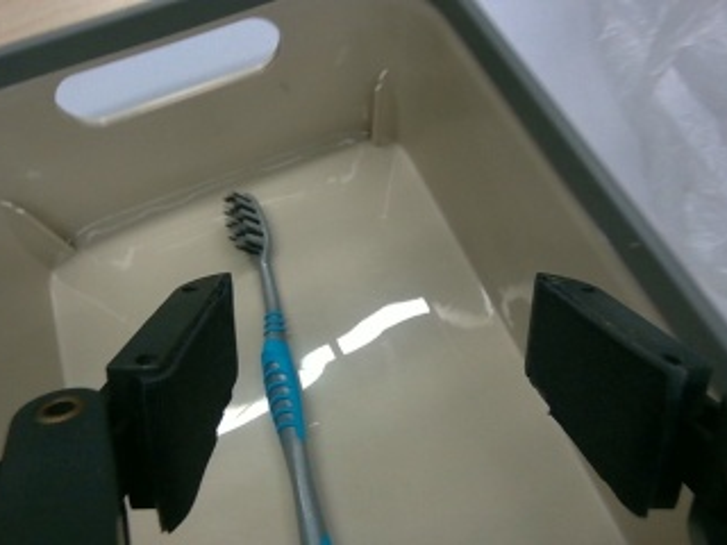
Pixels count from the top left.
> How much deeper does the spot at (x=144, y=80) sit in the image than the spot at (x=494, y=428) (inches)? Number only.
2.9
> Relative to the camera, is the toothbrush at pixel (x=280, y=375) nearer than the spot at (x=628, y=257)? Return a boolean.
False
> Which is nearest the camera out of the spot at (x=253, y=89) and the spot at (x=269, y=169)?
spot at (x=253, y=89)
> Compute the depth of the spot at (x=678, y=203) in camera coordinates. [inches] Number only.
8.9
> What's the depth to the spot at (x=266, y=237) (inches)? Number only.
8.2
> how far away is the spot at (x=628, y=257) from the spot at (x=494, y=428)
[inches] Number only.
3.5
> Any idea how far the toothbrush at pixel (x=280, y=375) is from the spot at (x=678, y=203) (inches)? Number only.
7.5
